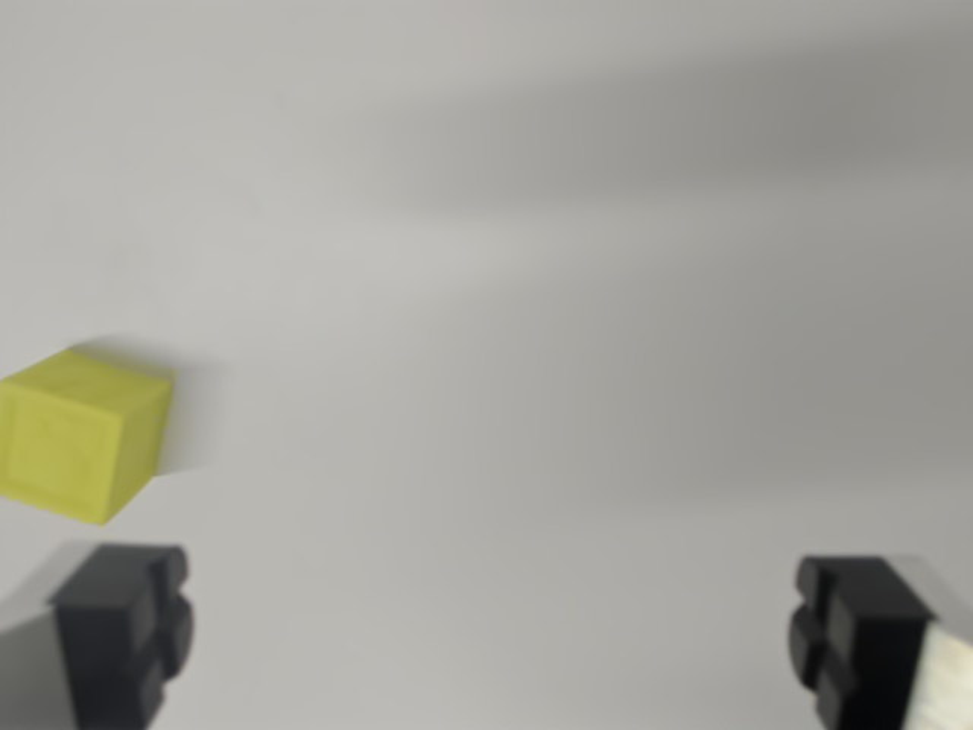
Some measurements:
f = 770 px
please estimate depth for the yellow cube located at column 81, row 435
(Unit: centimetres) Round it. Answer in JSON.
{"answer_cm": 33}
